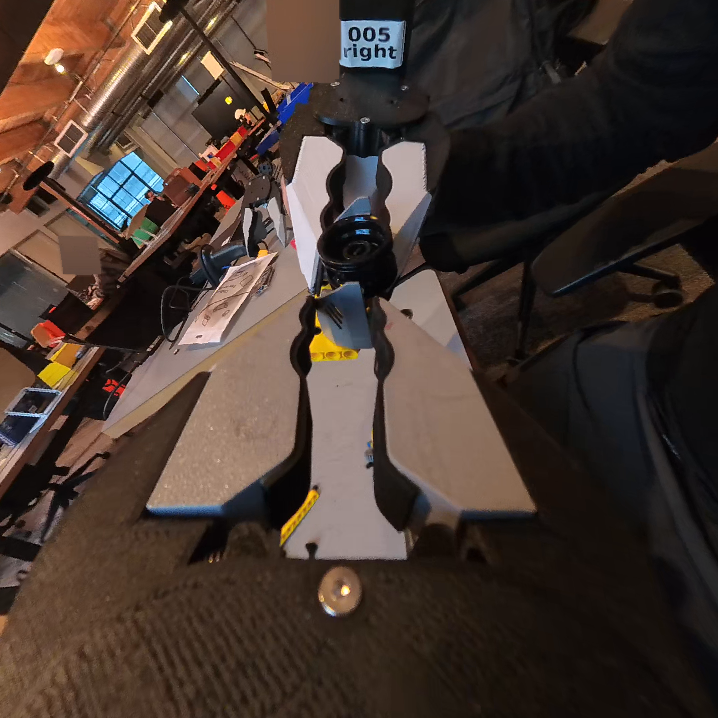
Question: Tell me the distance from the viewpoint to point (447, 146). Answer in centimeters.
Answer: 19.8 cm

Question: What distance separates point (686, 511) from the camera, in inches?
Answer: 10.9 in

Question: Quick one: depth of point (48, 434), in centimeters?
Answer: 168.5 cm

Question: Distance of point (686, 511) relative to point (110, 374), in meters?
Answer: 2.348 m

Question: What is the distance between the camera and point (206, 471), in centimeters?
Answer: 7.0 cm

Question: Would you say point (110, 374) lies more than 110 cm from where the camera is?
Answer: yes

